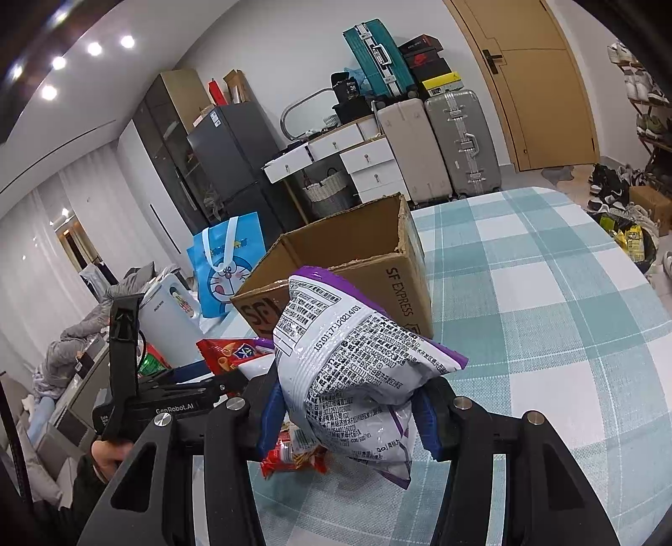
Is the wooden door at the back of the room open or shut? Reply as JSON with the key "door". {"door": "shut"}
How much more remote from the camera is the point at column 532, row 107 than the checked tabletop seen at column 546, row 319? 5.0 feet
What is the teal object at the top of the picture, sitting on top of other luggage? a suitcase
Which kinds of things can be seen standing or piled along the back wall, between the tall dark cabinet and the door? a dark fridge, a white desk with drawers, suitcases
